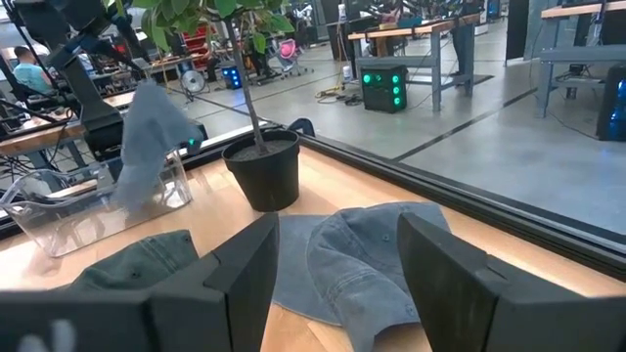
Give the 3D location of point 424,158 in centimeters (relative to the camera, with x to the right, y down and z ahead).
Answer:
(87.7, -12.9, 245.1)

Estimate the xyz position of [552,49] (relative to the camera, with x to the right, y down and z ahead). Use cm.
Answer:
(185.4, -97.2, 242.1)

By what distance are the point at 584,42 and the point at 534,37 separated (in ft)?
5.708

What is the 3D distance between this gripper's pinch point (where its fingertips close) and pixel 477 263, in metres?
0.048

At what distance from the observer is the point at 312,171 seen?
0.590 m

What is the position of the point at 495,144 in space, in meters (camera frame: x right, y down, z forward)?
(1.428, -0.244, 2.450)

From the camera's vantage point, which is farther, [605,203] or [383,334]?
[605,203]

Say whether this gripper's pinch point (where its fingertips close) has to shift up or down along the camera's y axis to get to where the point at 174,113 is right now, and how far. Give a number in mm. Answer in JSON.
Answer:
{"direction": "up", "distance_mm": 114}

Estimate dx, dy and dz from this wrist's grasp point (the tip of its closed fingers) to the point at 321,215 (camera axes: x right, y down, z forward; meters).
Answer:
(0.002, 0.034, 0.307)

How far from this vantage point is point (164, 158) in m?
0.516

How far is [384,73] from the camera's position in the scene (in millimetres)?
3353

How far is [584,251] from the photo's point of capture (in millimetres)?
300

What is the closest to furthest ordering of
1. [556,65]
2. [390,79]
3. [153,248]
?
[153,248]
[556,65]
[390,79]

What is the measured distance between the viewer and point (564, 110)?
9.127 ft

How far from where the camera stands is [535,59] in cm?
393.1

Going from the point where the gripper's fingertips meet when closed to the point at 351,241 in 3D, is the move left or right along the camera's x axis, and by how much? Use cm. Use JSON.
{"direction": "right", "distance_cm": 3.1}

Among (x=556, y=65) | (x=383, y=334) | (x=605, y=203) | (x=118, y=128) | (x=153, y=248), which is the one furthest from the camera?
(x=556, y=65)

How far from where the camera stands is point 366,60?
138.93 inches

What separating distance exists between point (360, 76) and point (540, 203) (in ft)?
7.767

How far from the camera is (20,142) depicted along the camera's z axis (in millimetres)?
1392

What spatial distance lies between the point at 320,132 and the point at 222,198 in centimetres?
289.6

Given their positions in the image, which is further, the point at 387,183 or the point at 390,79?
the point at 390,79

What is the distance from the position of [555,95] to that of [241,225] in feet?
12.241

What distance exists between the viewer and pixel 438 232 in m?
0.087

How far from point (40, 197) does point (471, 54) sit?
391.9cm

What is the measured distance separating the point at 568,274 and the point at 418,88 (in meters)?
4.001
